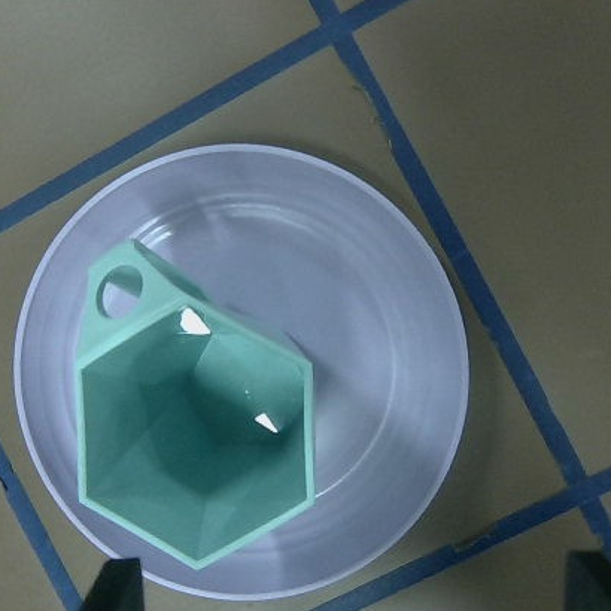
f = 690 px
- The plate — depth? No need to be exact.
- Depth: 0.31 m.
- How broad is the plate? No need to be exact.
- Around 0.20 m across.
